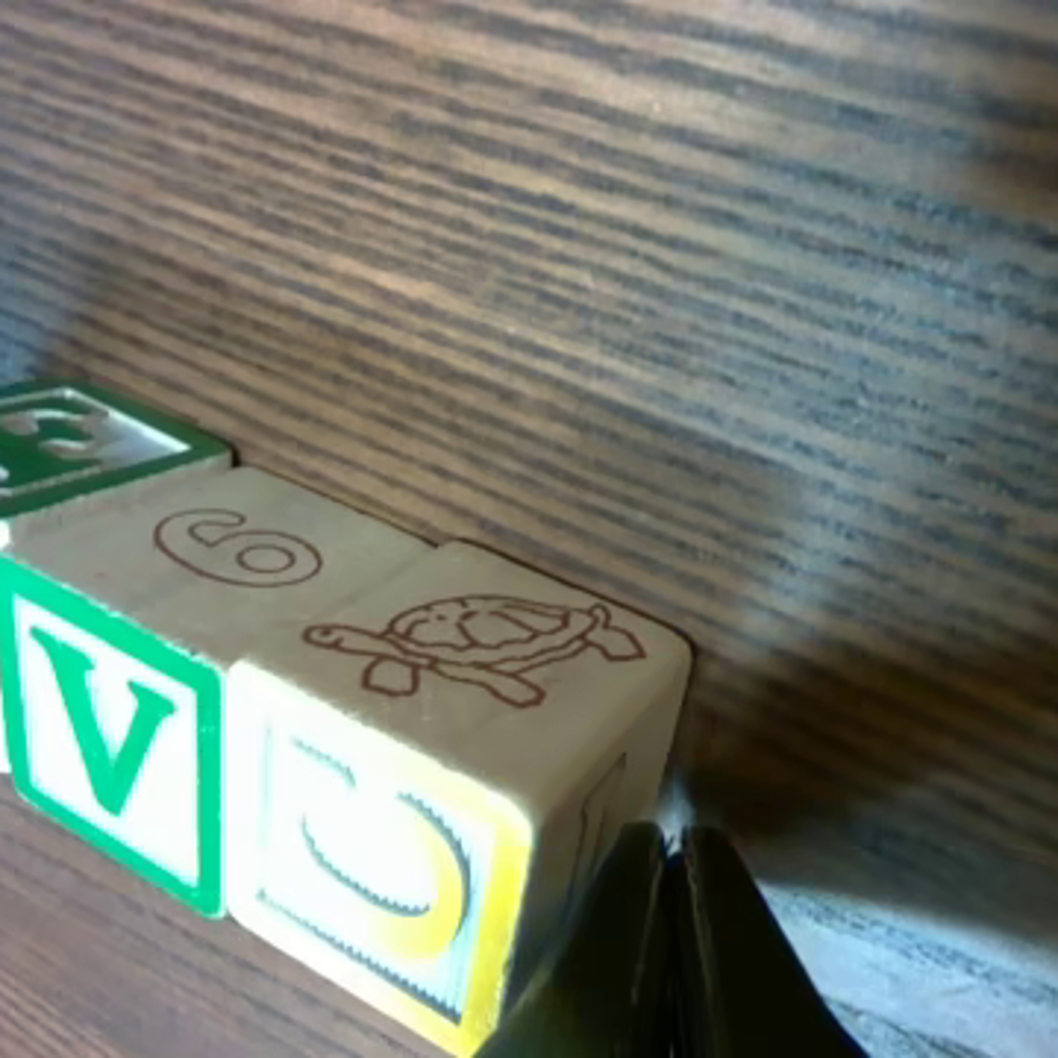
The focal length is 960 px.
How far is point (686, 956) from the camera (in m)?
0.072
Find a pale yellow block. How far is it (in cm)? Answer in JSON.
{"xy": [454, 718], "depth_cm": 8.0}
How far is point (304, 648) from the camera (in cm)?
8.5
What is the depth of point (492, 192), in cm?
8.9
